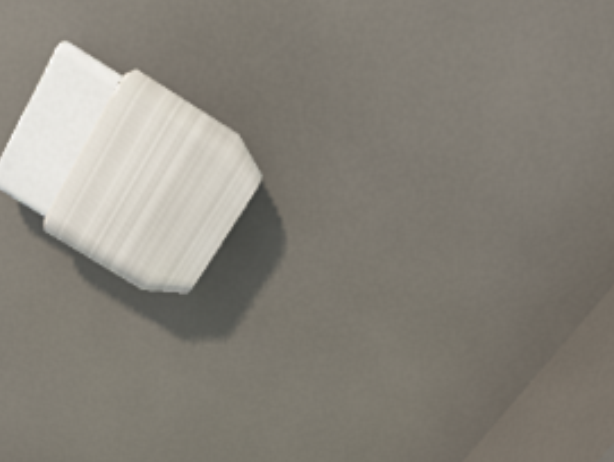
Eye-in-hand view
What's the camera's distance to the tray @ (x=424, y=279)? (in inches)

approx. 4.4in

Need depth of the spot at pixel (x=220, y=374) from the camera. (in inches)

approx. 4.4in

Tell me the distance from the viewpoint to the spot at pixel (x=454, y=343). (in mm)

approx. 114mm

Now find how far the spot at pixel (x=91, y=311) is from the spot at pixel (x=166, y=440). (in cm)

approx. 2.6cm

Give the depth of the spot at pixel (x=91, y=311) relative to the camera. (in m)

approx. 0.108m

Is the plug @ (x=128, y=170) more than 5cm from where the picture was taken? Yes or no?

yes

